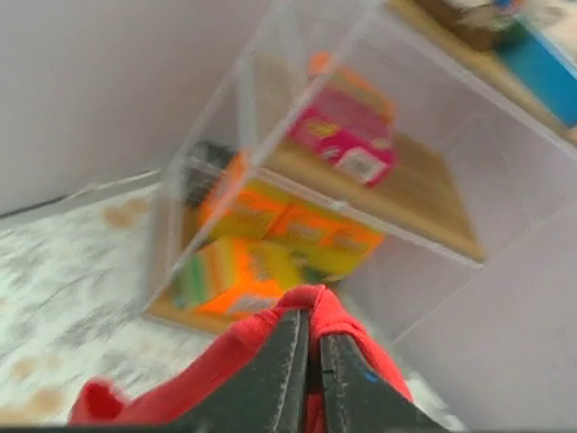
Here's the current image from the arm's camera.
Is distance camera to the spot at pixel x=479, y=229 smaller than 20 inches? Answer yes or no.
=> No
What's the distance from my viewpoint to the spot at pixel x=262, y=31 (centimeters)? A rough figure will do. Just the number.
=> 66
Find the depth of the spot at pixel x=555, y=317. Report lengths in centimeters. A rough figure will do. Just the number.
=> 75
